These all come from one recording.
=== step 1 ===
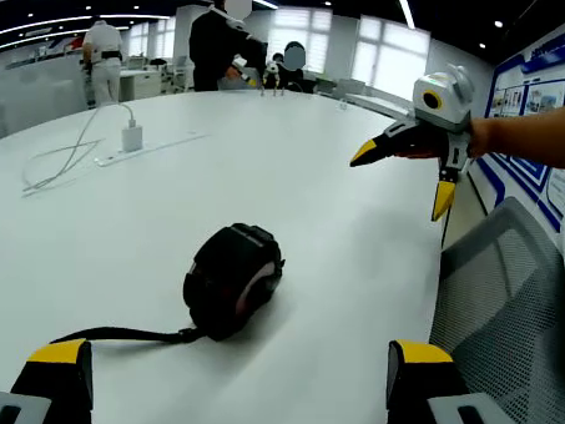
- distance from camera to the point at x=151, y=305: 214mm
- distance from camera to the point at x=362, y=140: 905mm
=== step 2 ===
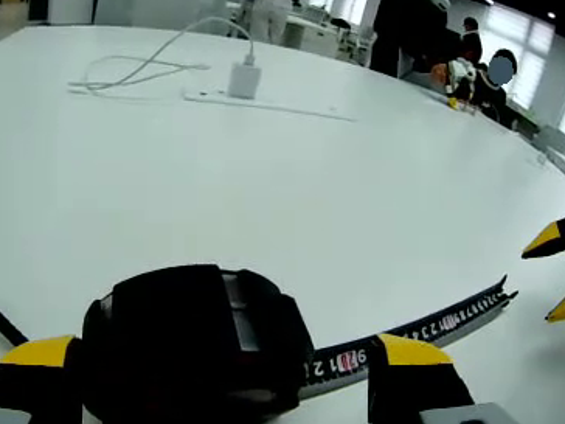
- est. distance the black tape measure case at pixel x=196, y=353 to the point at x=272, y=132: 360mm
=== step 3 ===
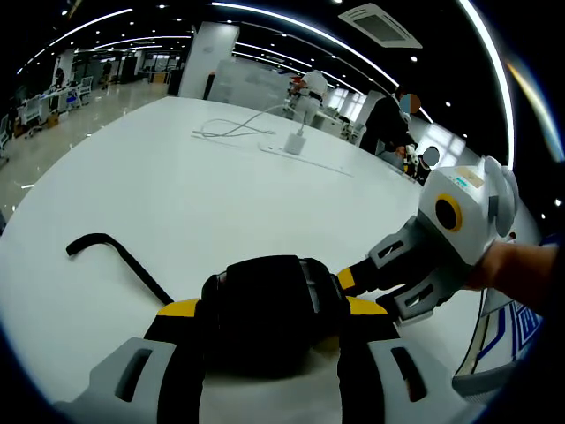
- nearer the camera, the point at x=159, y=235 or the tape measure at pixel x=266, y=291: The tape measure at pixel x=266, y=291
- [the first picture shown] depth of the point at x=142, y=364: 162mm
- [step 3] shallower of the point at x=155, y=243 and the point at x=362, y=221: The point at x=155, y=243
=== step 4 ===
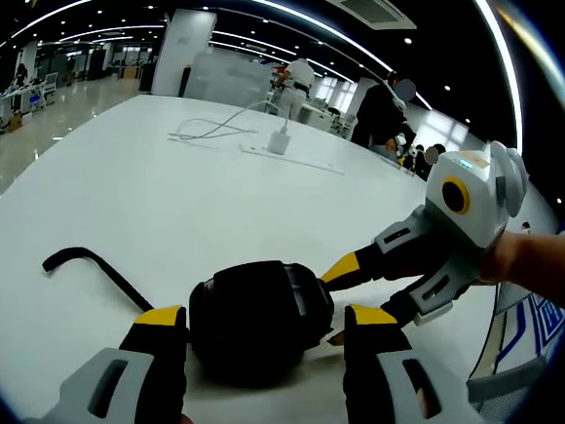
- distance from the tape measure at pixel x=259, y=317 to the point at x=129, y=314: 120mm
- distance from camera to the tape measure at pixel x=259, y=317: 80mm
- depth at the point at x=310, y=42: 4454mm
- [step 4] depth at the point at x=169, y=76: 3201mm
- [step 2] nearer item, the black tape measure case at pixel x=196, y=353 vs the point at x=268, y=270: The black tape measure case at pixel x=196, y=353
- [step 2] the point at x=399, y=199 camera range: 372mm
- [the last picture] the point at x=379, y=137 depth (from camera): 1278mm
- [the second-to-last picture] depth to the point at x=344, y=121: 4395mm
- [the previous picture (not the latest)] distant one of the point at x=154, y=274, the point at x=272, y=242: The point at x=272, y=242
